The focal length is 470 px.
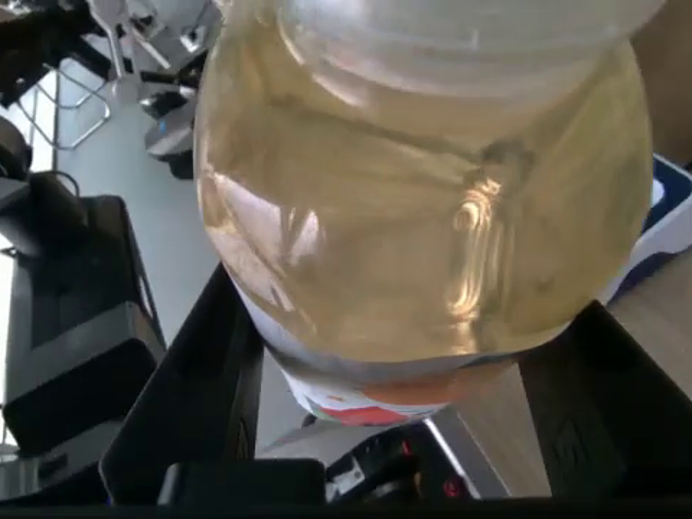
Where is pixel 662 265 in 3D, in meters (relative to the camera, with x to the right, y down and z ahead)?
(0.232, 0.005, 0.343)

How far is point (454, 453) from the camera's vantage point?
13.98 inches

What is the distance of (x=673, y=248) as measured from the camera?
1.042ft

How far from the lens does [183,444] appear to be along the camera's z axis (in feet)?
0.230

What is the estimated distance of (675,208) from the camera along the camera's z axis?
11.97 inches

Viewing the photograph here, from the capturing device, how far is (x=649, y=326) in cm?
33.9

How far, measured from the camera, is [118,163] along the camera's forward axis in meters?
2.459

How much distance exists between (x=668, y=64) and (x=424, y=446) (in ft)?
1.379

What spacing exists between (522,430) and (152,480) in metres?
0.331

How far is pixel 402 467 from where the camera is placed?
0.357 metres

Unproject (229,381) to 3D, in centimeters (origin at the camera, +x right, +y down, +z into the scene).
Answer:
(-2.0, 2.1, 8.1)

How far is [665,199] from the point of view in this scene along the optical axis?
0.312m

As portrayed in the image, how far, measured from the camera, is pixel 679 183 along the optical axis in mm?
314

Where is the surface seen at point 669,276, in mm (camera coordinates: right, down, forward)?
(241, 12, 349)

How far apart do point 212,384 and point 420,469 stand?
322 mm
